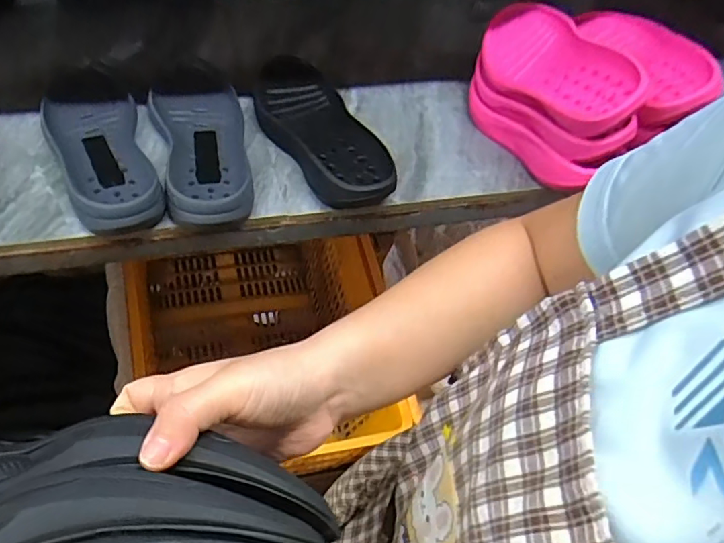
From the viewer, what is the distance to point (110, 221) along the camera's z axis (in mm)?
501

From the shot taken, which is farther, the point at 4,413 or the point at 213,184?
the point at 4,413

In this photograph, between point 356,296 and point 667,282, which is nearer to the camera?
point 667,282

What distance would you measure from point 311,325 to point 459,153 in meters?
0.848

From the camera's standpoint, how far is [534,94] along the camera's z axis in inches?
26.55

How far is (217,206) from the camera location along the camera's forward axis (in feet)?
1.716

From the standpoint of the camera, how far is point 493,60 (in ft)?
2.455

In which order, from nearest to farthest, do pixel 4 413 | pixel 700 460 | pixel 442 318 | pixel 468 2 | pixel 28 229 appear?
pixel 700 460 < pixel 442 318 < pixel 28 229 < pixel 4 413 < pixel 468 2

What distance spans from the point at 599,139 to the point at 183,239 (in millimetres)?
440

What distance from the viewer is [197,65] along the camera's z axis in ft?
2.371

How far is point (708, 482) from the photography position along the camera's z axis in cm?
19.1

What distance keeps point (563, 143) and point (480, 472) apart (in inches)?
19.14

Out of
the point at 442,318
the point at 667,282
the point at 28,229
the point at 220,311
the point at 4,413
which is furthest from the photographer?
the point at 220,311

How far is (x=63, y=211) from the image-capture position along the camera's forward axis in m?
0.531

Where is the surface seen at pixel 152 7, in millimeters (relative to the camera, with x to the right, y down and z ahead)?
(-341, -414, 870)

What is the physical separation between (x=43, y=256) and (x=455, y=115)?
542 mm

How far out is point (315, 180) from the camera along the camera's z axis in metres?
0.589

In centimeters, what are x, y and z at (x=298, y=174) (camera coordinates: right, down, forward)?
(-7.9, -10.7, 63.1)

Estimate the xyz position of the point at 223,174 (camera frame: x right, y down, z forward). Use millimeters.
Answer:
(-156, -103, 587)

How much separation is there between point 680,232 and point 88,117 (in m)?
0.639

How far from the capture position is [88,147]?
0.595m

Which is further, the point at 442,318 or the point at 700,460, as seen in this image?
the point at 442,318

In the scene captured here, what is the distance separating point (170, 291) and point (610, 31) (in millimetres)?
1040
